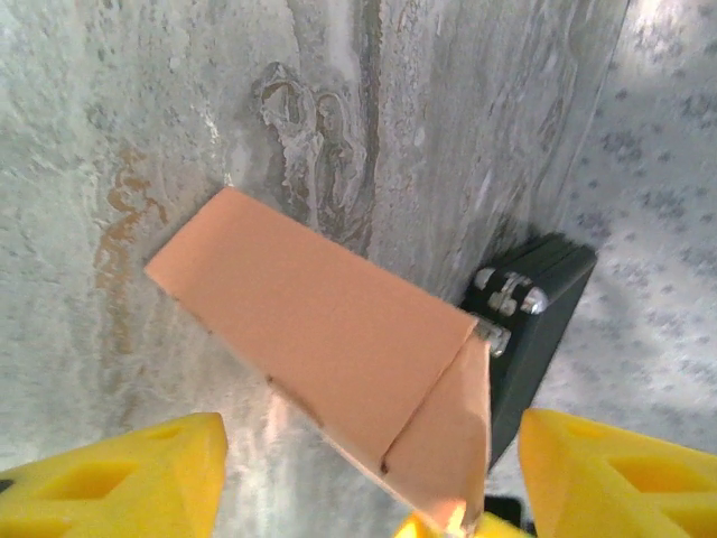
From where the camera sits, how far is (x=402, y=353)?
0.117 metres

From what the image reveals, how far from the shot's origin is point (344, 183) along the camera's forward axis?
0.206 metres

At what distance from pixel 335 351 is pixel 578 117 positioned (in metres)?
0.434

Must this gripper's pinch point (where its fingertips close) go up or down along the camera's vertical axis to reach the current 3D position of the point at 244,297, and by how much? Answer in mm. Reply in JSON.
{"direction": "up", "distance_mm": 27}

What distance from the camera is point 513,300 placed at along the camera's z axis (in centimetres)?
36.5

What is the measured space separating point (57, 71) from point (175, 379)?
115 millimetres

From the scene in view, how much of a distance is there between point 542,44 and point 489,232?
149 millimetres

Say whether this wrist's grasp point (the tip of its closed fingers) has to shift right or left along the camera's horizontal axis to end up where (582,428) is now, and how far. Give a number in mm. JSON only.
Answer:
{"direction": "right", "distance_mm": 38}

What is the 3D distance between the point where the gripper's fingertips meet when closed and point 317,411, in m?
0.025

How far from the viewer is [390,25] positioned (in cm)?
18.5

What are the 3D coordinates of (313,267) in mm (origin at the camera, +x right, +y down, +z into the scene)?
(-15, -1, 133)

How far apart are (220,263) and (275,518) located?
22.9 cm

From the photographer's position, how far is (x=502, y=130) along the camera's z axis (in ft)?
1.036

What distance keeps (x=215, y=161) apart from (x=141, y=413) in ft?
0.330

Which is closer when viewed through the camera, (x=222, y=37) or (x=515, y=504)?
(x=222, y=37)

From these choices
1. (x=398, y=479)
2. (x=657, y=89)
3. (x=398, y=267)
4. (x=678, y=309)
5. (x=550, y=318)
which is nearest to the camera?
(x=398, y=479)

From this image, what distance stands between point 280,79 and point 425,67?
9.1 centimetres

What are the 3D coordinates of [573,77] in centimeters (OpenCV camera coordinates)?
(18.5, -17.0, 38.5)

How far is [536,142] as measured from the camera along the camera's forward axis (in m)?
0.381

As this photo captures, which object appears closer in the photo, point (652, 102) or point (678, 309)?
point (652, 102)

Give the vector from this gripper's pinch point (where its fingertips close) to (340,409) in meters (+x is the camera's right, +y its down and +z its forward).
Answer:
(-0.007, 0.001, 0.020)

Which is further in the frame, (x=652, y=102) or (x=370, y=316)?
(x=652, y=102)

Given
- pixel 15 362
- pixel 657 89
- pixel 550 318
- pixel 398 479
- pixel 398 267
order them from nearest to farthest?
pixel 398 479
pixel 15 362
pixel 398 267
pixel 550 318
pixel 657 89

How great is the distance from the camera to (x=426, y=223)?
0.935 ft

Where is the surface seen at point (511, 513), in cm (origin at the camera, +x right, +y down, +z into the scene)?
(9.6, 15.9, 28.4)

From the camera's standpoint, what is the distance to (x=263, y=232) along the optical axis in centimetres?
14.2

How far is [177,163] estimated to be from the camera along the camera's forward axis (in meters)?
0.138
